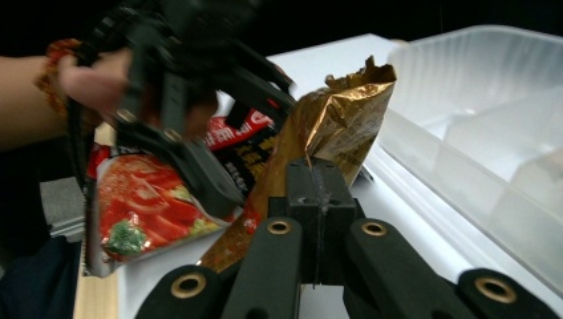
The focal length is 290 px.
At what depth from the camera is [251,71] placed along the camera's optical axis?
0.682ft

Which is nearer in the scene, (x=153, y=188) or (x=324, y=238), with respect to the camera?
(x=324, y=238)

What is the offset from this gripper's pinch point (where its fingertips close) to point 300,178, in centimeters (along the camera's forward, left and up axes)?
(-2.3, 0.3, 0.1)

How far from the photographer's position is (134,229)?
18.9 cm

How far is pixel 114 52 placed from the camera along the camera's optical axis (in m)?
0.182

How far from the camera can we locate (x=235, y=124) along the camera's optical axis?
0.218 meters

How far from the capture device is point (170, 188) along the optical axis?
0.720ft

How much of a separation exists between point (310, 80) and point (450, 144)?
0.264 meters

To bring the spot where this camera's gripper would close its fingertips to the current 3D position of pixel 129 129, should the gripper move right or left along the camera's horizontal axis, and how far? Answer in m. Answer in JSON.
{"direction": "left", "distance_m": 0.083}

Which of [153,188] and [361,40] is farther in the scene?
[361,40]

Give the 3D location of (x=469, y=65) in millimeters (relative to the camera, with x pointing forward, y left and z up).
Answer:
(297, -195, 97)

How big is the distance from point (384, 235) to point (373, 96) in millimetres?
57

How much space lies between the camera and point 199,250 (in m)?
0.218

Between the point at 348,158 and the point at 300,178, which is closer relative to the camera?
the point at 300,178

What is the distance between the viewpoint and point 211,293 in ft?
0.177

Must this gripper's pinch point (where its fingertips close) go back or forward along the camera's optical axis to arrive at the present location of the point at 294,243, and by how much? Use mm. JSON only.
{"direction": "back", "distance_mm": 49}

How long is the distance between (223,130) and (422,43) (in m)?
0.207

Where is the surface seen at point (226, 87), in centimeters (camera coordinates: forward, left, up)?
(19.4, 3.7, 4.8)

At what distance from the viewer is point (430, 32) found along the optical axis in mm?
1286

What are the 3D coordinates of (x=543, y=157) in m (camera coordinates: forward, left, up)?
(0.171, -0.157, 0.001)

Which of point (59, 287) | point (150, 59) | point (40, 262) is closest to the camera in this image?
point (150, 59)

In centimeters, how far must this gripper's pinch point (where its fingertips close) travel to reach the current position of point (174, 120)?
8.0

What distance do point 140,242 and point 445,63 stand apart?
1.022 feet

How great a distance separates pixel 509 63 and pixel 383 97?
0.257 m

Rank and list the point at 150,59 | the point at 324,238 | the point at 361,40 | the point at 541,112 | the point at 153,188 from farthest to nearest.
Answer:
1. the point at 361,40
2. the point at 541,112
3. the point at 153,188
4. the point at 150,59
5. the point at 324,238

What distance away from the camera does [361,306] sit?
0.065 metres

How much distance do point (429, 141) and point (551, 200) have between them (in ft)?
0.256
